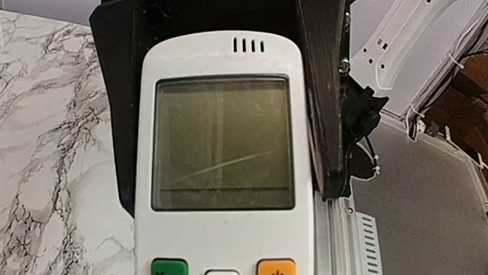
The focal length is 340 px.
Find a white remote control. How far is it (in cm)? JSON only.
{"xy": [225, 221], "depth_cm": 8.1}
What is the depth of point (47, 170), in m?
0.380
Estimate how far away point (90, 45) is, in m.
0.560
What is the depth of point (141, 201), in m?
0.084
